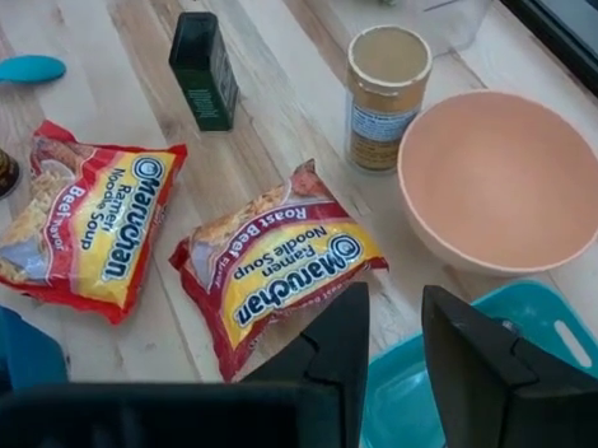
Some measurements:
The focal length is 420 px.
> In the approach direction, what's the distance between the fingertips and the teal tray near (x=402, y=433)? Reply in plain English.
I'd say 11.5cm.
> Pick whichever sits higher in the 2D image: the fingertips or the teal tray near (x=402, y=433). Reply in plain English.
In the 2D image, the fingertips appear higher than the teal tray near (x=402, y=433).
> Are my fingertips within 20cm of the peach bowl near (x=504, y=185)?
No.
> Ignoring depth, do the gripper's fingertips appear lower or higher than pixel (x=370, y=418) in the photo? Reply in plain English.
The gripper's fingertips are higher in the photo.
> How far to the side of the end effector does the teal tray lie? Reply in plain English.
Roughly 1.8cm right for the teal tray.
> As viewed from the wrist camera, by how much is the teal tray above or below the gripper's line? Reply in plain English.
It's 16.8cm down.
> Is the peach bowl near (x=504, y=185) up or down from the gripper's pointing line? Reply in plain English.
The gripper should go down.
